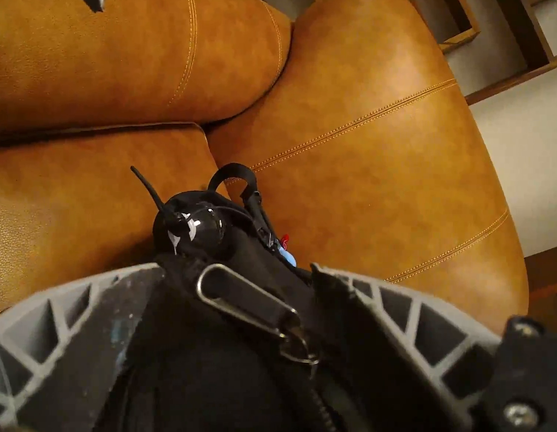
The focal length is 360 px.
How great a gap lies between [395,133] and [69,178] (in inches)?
20.94

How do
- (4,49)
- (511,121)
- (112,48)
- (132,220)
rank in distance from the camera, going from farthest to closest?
(511,121), (132,220), (112,48), (4,49)

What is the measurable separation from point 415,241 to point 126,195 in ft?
1.642

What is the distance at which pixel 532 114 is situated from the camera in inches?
56.48

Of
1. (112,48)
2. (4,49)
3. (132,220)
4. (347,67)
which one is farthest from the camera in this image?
(347,67)

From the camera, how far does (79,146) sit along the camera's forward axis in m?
0.378

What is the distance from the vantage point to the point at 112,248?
1.236 ft

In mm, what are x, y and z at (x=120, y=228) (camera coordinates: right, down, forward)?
(-178, 16, 391)

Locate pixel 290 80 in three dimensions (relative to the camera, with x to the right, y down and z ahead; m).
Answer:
(0.027, -0.258, 0.664)

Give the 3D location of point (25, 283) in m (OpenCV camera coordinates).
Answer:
(-0.226, 0.066, 0.293)

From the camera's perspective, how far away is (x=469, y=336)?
75mm

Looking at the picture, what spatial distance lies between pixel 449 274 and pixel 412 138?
25.8 centimetres

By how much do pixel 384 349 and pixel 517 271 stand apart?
805 mm

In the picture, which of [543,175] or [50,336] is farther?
[543,175]

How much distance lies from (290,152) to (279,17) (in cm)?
30.3

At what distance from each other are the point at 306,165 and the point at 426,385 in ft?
1.936

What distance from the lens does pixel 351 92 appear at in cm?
64.0

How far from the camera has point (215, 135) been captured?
26.44 inches

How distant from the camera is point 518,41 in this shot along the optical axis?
1351 mm

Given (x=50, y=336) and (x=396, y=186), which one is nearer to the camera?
(x=50, y=336)

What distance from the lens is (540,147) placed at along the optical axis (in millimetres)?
1457

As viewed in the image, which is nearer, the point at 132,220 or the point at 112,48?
the point at 112,48

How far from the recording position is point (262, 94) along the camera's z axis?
66.2 centimetres
